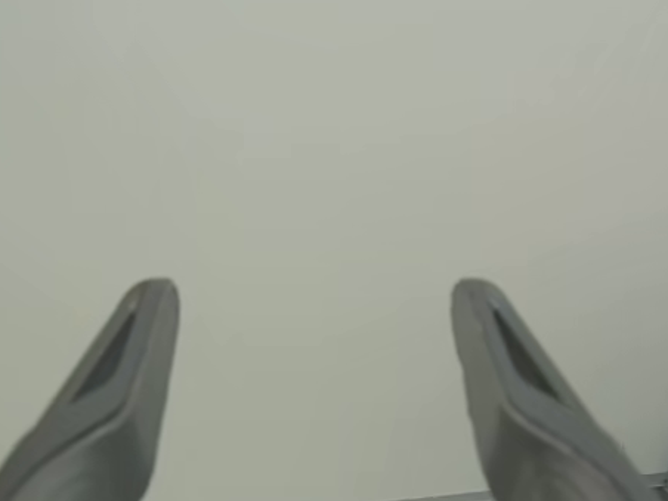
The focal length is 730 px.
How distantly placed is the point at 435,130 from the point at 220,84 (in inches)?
7.98

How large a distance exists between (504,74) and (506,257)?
0.185 m

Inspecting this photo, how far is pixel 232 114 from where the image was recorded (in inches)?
25.33

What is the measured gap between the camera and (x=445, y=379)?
30.54 inches

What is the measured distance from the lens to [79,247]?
0.661 meters

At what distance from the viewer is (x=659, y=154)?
728 millimetres

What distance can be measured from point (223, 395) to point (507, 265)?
0.319m

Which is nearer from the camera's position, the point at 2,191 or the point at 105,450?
the point at 105,450

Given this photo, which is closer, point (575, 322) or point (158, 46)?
point (158, 46)

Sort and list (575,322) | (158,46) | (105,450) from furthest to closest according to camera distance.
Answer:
(575,322), (158,46), (105,450)

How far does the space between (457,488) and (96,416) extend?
809 millimetres

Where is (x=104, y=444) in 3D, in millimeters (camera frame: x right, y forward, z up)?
(-25, 78, -21)

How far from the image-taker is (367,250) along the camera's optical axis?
71.0 centimetres

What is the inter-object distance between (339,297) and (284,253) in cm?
7.4

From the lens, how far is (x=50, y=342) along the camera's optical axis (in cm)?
68.7

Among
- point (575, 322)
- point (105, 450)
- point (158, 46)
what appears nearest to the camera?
point (105, 450)

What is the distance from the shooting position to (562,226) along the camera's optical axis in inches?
29.01

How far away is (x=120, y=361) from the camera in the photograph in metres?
0.090

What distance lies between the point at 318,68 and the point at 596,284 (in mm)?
376

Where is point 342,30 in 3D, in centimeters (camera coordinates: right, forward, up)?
(0.8, 63.5, 19.4)

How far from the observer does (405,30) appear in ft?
2.113

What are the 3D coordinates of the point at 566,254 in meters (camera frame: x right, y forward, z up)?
(0.243, 0.749, -0.005)
